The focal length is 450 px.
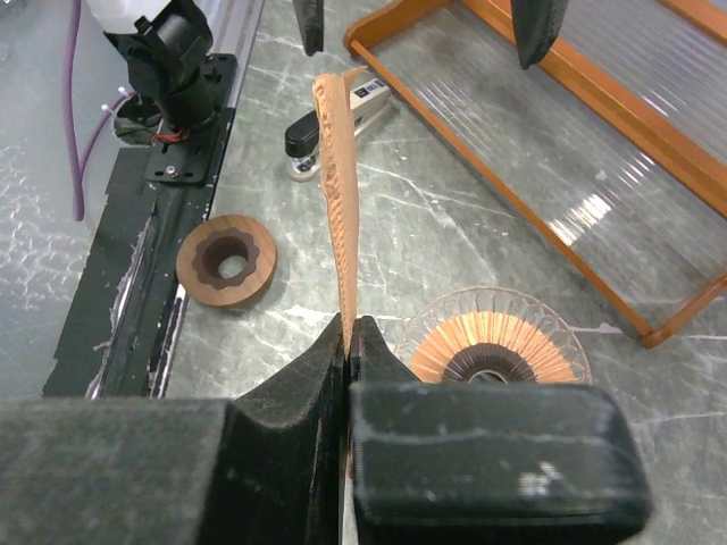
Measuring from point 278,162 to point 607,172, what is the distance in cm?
37.4

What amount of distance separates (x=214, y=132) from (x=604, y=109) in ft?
1.532

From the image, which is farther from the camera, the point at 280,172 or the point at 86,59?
the point at 86,59

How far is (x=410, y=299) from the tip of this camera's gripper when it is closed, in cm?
30.2

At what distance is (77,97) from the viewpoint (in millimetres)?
567

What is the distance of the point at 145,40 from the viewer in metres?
0.399

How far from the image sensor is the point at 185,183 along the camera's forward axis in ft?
1.654

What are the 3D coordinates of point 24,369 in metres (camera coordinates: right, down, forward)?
(-0.339, 0.098, 0.430)

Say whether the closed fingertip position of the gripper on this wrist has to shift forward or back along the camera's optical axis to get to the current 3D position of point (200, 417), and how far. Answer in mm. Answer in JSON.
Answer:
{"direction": "back", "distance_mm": 117}

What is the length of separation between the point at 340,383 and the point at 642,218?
19.46 inches

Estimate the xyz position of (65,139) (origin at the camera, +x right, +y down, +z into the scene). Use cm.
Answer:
(-37.8, -16.0, 54.4)

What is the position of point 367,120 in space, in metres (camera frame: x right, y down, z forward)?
(-0.005, -0.175, 0.527)

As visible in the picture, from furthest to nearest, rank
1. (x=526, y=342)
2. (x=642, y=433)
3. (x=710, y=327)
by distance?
(x=710, y=327)
(x=642, y=433)
(x=526, y=342)

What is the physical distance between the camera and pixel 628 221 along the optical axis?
47.4 centimetres

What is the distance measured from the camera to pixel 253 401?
0.076 metres

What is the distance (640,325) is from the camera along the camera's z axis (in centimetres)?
40.5

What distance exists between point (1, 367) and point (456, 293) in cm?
45.2

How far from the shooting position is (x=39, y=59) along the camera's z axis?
0.599 m

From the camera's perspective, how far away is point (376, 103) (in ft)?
1.697

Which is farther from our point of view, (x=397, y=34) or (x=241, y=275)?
(x=397, y=34)

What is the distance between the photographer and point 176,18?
41.2cm

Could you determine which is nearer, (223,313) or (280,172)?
(223,313)

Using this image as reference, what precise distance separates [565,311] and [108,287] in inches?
18.30

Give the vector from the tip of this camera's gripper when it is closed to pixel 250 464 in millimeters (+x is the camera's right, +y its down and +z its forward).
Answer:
(-7, 0, -111)

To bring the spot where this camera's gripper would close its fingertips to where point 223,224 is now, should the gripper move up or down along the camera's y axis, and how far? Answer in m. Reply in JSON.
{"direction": "up", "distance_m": 0.063}

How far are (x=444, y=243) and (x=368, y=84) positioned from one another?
20.7 cm

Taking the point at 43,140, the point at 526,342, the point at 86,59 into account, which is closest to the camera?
the point at 526,342
